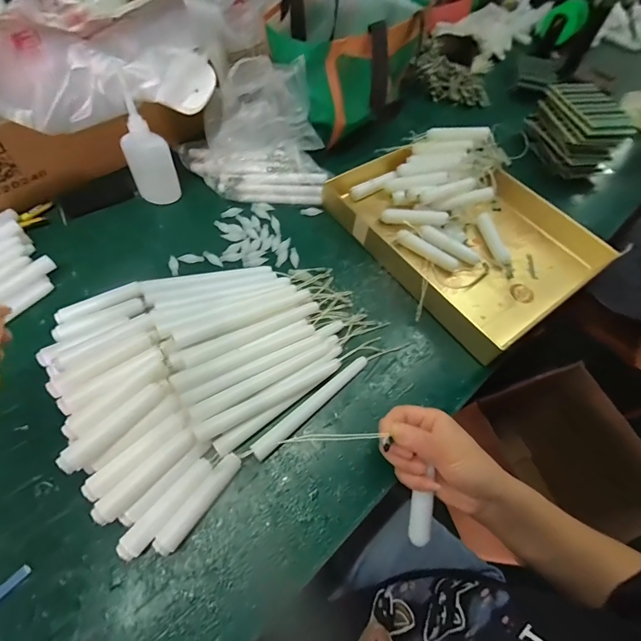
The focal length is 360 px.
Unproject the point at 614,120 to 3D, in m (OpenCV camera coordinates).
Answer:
(0.409, -0.279, 0.500)

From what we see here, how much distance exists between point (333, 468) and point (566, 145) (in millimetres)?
593

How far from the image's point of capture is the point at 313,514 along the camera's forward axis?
321 mm

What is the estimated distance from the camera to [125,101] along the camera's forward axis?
39.5 cm

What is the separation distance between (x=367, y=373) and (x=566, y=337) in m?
0.949

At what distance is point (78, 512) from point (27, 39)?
463 millimetres

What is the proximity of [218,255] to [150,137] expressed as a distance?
15.8 cm

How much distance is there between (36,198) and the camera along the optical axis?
0.461 metres

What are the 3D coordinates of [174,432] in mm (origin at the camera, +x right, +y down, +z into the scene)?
(-132, 102, 325)

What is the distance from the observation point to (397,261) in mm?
445

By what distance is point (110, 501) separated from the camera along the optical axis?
286mm

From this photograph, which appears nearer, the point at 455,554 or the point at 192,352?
the point at 192,352

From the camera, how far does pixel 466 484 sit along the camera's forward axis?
11.76 inches

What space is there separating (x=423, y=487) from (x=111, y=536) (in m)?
0.266

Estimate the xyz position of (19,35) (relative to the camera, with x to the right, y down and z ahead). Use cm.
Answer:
(-30.7, -29.0, 36.6)

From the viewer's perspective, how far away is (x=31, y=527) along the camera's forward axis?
30.3 cm

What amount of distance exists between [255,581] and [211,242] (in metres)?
0.371

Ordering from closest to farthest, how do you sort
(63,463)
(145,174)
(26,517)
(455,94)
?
(63,463)
(26,517)
(145,174)
(455,94)

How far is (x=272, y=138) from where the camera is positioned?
20.02 inches

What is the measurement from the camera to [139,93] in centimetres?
40.9

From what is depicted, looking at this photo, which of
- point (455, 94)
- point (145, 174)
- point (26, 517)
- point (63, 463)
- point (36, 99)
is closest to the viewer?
point (63, 463)

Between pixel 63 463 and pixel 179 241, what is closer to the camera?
pixel 63 463
